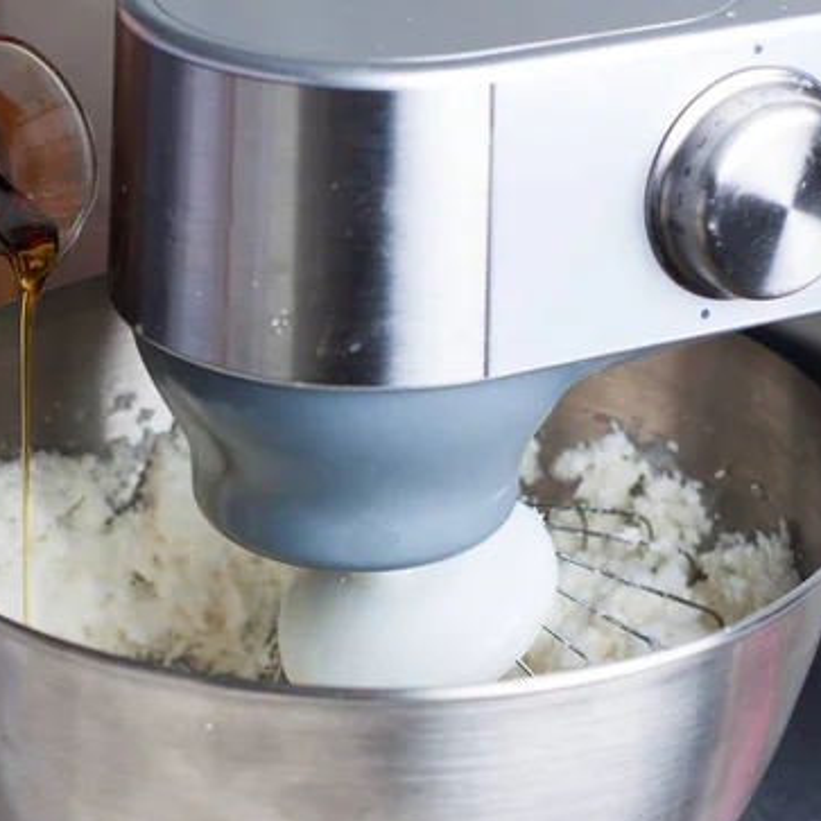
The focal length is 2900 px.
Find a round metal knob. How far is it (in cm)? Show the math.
Pixel: (756, 188)
Opposite edges: (695, 292), (817, 82)
Size in pixels = sqrt((817 - 695)^2 + (292 - 82)^2) = 243 px
Physical size ≈ 5.0 cm
Distance from the camera = focal length * physical size / size in pixels = 2900 * 5.0 / 243 = 59.7 cm
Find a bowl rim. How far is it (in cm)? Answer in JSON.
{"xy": [320, 690], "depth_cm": 58.4}
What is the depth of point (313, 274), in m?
0.576
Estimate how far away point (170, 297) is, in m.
0.591
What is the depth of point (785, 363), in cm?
71.7
